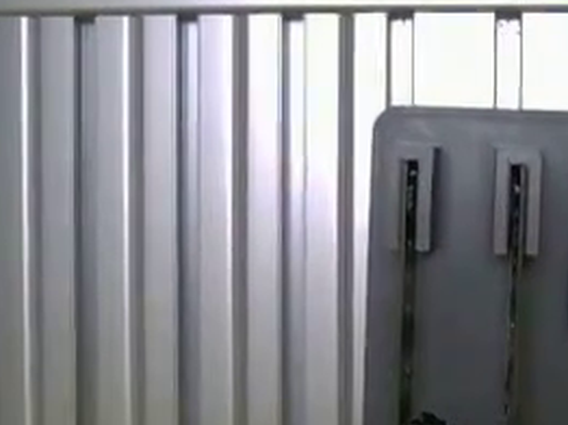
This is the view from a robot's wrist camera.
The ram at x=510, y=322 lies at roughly 11.4 inches from the camera.
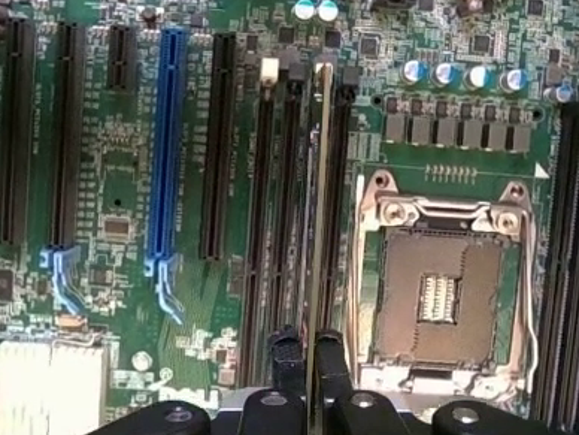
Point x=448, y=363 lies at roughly 9.9 inches from the camera.
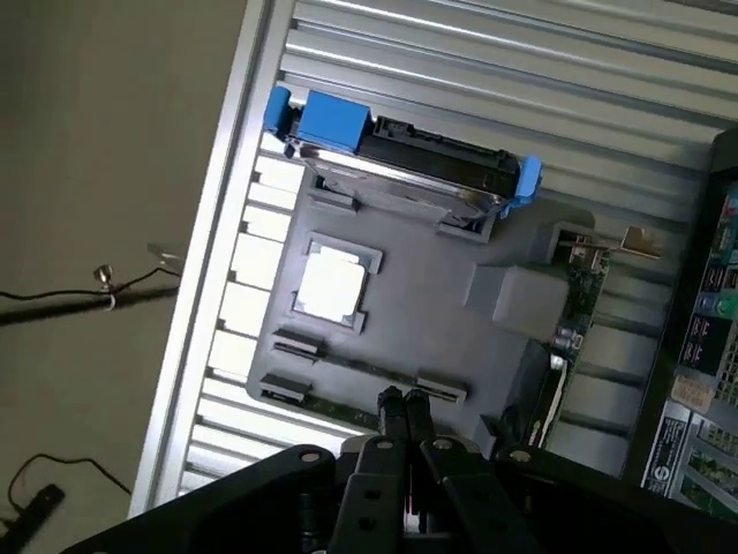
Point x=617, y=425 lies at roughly 13.3 inches from the camera.
